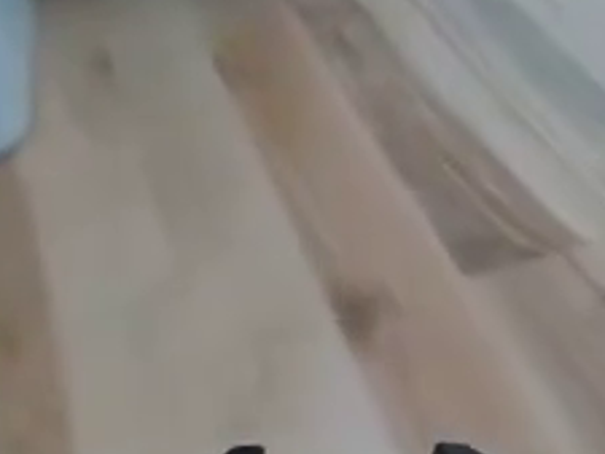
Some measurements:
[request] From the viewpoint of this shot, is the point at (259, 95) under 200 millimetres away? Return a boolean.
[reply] False
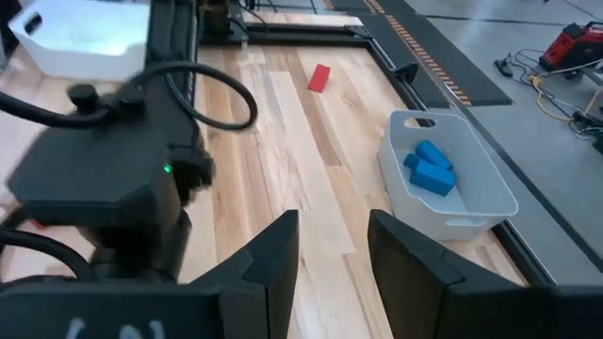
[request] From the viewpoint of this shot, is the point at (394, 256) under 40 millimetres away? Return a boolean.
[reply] False
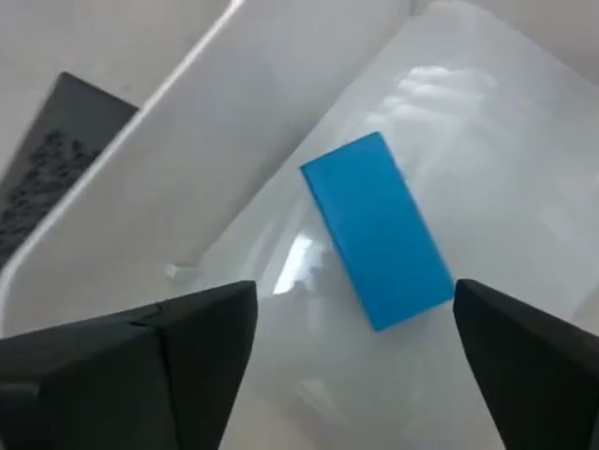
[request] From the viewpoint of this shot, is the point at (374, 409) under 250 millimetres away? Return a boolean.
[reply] True
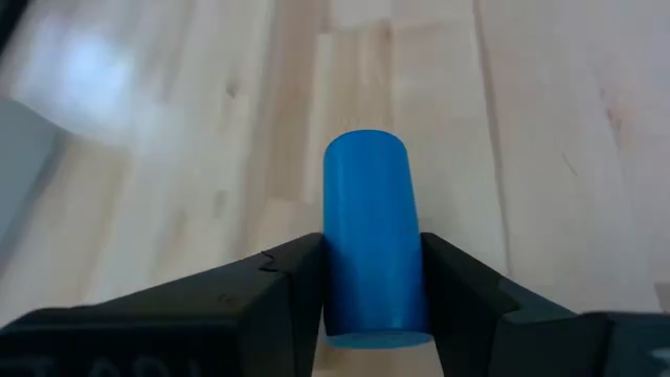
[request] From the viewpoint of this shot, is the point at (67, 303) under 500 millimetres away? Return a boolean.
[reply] True
